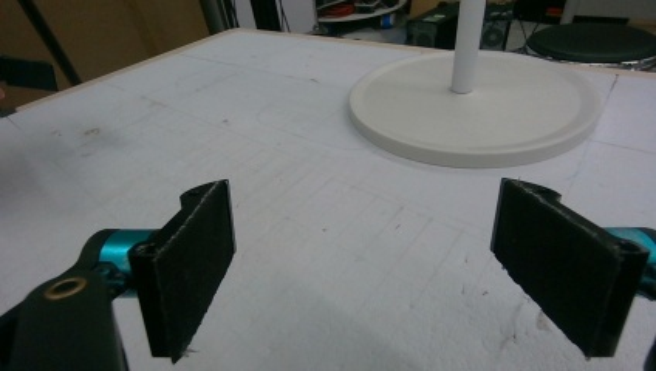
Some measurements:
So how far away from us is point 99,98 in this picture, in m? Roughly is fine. about 0.45 meters
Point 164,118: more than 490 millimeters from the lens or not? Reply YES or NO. NO
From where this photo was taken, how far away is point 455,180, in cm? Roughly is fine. about 23 centimeters
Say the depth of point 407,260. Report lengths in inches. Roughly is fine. about 7 inches
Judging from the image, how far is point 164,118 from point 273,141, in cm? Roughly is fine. about 16 centimeters
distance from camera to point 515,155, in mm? about 228 millimeters
